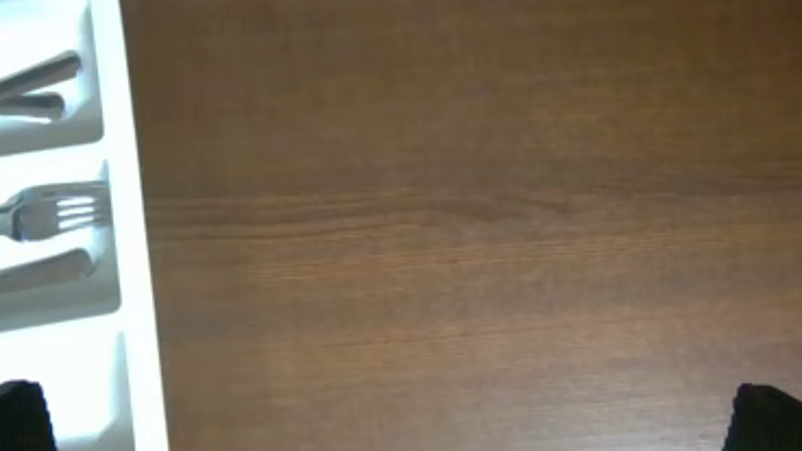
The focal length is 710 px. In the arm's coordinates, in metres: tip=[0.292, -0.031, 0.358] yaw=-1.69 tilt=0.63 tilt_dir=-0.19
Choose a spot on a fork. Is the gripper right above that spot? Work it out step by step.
Fork: at (35, 218)
Going straight down, the gripper lands at: (351, 327)
Error right in the image ≈ -0.203 m
Error up in the image ≈ 0.065 m
Image right, in the arm's axes = (cos(yaw), sin(yaw)) = (cos(-1.69), sin(-1.69)) = (-0.119, -0.993)
Image up, in the arm's axes = (-sin(yaw), cos(yaw)) = (0.993, -0.119)
Move = error right · image right + error up · image up = -0.203 · (-0.119, -0.993) + 0.065 · (0.993, -0.119) = (0.089, 0.194) m
New position = tip + move = (0.292, -0.031) + (0.089, 0.194) = (0.381, 0.163) m
Distance to move = √(0.089² + 0.194²) = 0.213 m
Lined up (within 0.02 m)? 0.213 ≥ 0.02, so no
